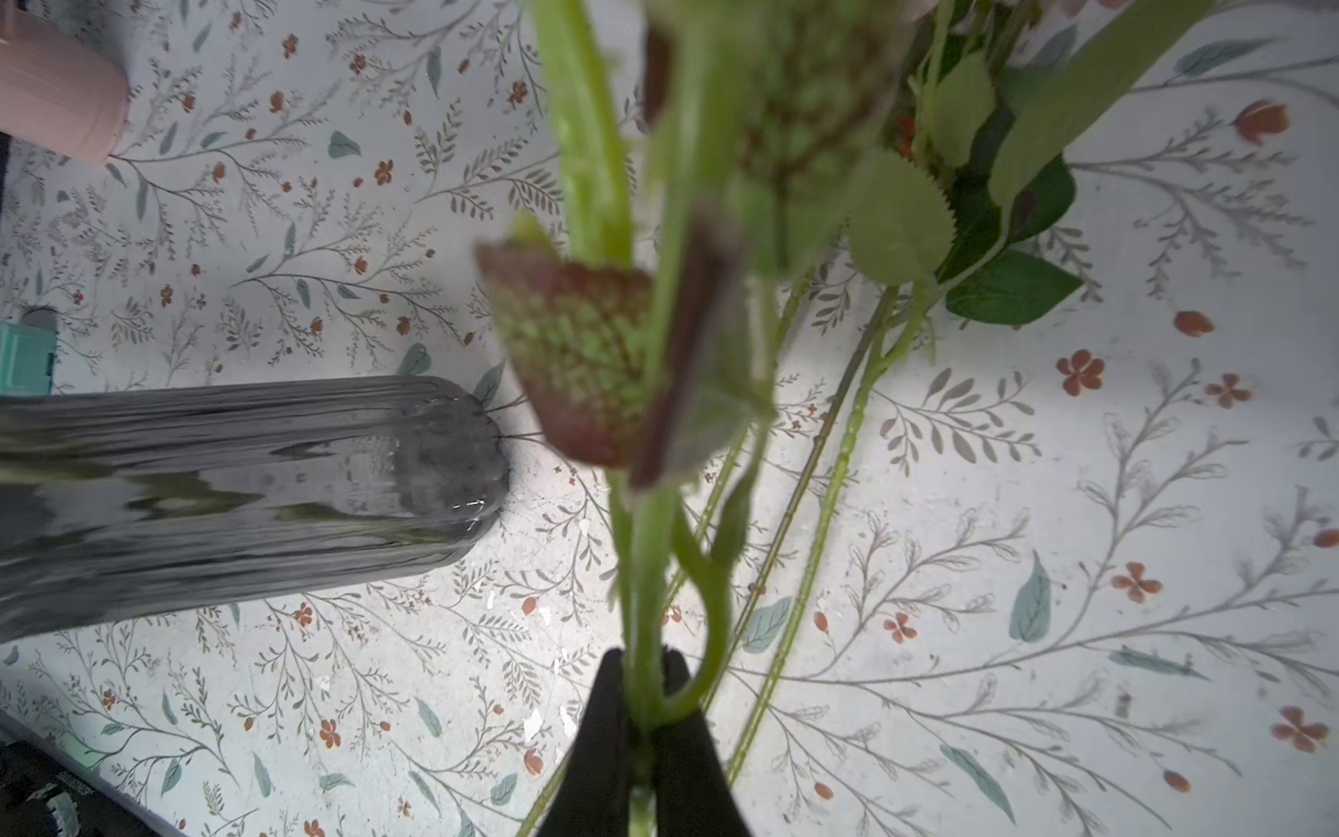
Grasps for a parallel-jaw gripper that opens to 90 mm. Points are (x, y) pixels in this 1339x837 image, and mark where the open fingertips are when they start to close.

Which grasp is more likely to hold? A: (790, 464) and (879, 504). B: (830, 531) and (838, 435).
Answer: A

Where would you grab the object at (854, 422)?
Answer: [[775, 488], [885, 516]]

